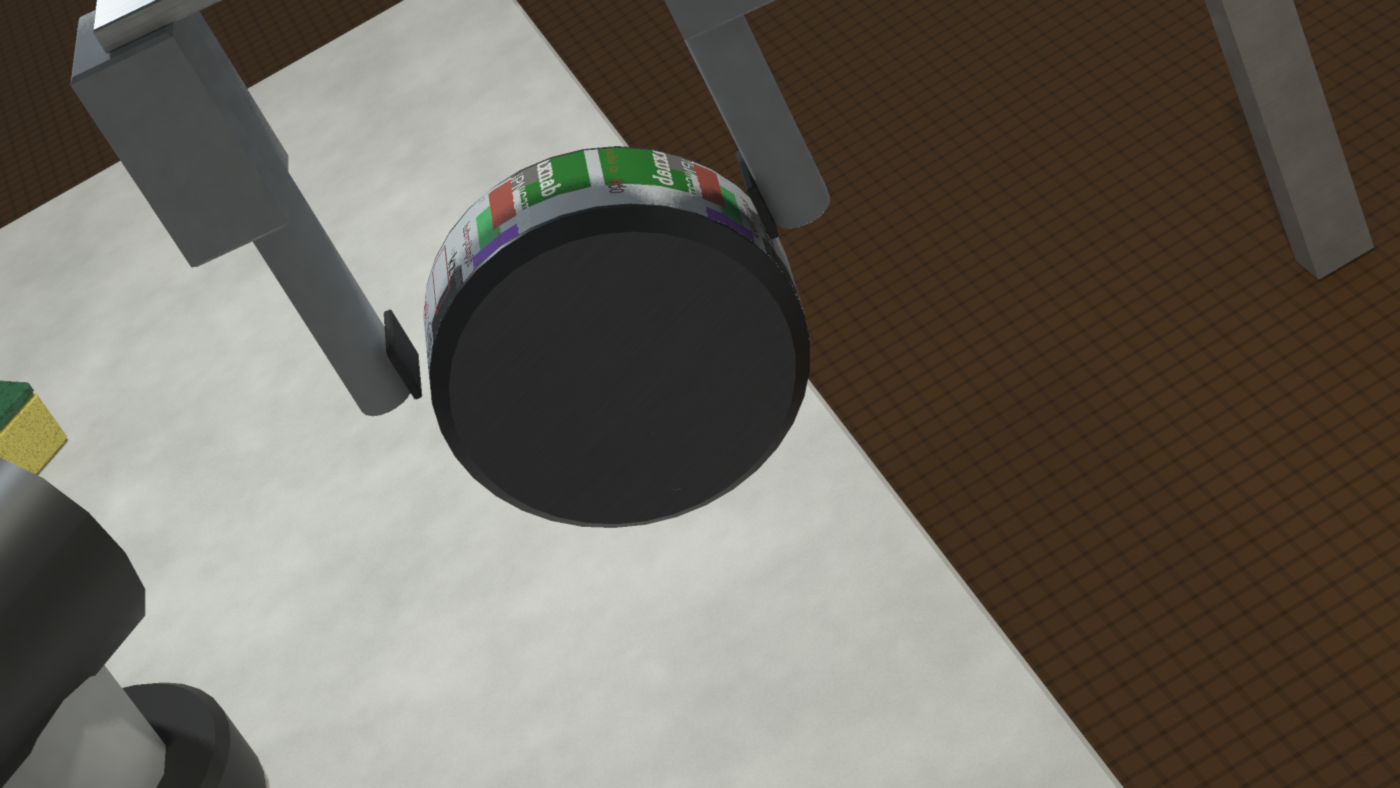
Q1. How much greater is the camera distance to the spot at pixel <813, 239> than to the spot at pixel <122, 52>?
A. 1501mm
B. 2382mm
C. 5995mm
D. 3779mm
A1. B

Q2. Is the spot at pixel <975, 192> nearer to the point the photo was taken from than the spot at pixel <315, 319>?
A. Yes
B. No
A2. B

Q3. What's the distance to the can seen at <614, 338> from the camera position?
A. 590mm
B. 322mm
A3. A

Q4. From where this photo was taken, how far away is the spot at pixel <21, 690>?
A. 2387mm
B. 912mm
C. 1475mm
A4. B

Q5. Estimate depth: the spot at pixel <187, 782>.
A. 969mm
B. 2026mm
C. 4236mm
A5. A

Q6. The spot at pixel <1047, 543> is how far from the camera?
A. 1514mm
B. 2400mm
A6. B

